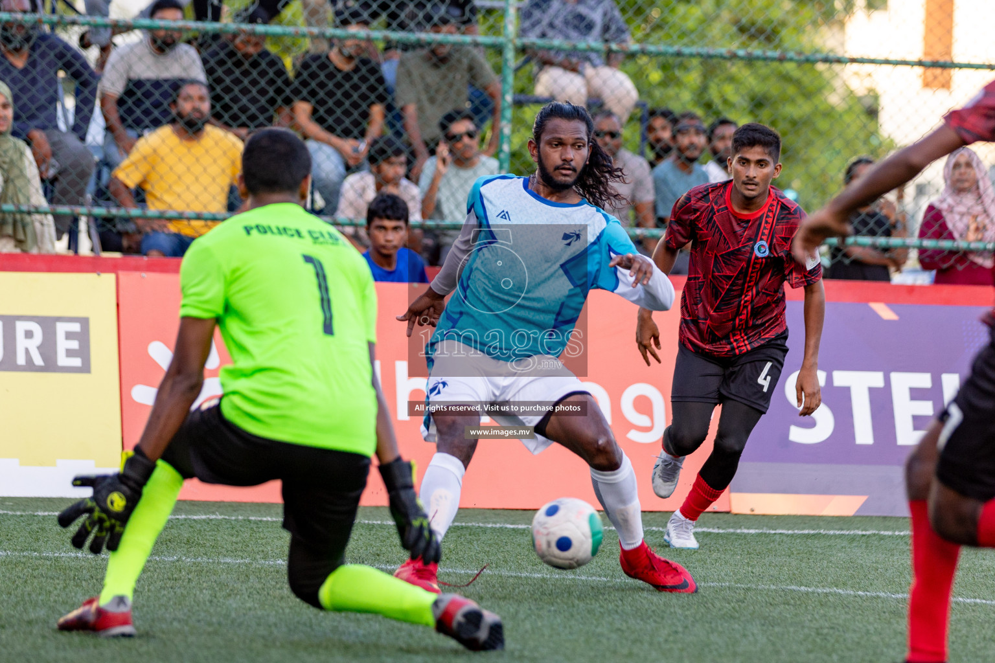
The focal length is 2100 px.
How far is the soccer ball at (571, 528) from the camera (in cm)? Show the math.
Endpoints: (567, 497), (567, 569)
Physical size: about 30.1 cm
Size in the image = 569 - 497 = 72 px
Depth = focal length * physical size / size in the image = 2100 * 30.1 / 72 = 877.9 cm
